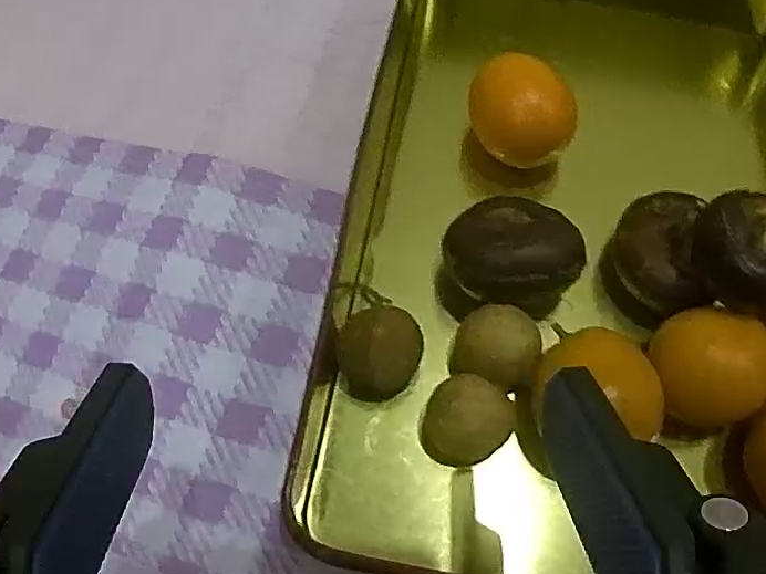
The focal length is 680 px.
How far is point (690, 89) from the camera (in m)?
0.247
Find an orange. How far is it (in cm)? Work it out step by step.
Pixel: (521, 107)
Edge pixels: (479, 68), (560, 149)
Span in the image = √((560 − 479)² + (149 − 68)²) = 115 px
Real span ≈ 3.8 cm
Depth = focal length × real span ÷ span in the image = 680 × 3.8 ÷ 115 = 22.5 cm
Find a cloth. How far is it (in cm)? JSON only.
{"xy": [116, 167], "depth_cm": 24.5}
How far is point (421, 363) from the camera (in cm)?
20.0
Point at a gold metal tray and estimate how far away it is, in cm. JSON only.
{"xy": [713, 62], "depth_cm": 25.3}
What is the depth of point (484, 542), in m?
0.171
